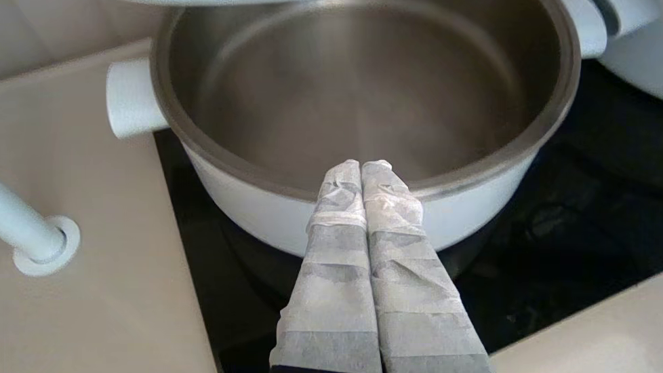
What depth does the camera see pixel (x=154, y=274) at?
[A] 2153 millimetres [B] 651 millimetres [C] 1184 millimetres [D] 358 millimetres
D
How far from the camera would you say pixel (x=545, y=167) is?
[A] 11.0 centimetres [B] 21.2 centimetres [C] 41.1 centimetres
C
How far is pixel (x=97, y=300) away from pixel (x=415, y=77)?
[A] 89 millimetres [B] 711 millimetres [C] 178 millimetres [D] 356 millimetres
D
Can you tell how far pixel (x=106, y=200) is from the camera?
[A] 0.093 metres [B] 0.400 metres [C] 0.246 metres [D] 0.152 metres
B
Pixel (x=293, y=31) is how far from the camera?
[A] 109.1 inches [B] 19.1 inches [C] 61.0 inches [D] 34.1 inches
B
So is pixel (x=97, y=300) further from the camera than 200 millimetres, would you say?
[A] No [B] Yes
B
